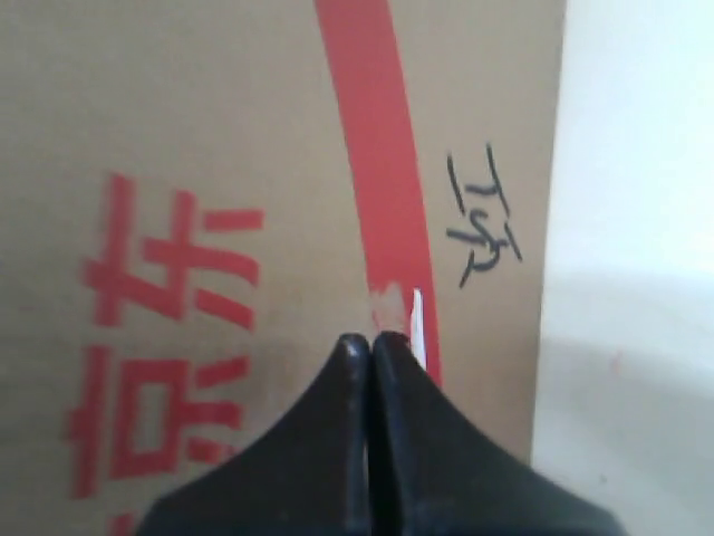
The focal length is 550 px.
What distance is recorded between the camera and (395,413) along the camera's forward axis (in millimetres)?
82

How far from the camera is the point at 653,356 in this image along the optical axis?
17.3cm

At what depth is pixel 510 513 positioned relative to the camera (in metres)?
0.055

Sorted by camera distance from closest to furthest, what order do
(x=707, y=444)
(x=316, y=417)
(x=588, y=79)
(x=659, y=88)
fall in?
(x=316, y=417), (x=707, y=444), (x=659, y=88), (x=588, y=79)

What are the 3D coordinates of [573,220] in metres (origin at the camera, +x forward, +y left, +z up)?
(0.199, -0.079, 0.009)

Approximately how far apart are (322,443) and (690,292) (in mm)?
142

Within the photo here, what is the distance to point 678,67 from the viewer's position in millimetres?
178

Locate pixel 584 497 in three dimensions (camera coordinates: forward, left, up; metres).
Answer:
(0.184, -0.075, -0.083)

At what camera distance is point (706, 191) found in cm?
16.7

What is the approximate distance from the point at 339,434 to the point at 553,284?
0.486ft

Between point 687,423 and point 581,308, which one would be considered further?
point 581,308

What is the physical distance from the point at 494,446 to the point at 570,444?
134 millimetres

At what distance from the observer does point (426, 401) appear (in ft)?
0.283

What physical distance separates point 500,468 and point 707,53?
16.3 cm

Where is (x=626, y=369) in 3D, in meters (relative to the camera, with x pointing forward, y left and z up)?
(0.179, -0.087, -0.040)

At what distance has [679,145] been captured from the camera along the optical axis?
0.572 feet

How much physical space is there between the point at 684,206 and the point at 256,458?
158mm

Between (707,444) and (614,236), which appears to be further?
(614,236)

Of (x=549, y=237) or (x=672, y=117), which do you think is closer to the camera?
(x=672, y=117)

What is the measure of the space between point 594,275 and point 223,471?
161 millimetres

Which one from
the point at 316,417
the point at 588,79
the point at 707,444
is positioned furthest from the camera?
the point at 588,79

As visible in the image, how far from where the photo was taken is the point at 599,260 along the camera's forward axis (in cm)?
19.0

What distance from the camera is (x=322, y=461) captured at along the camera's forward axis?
6.7cm
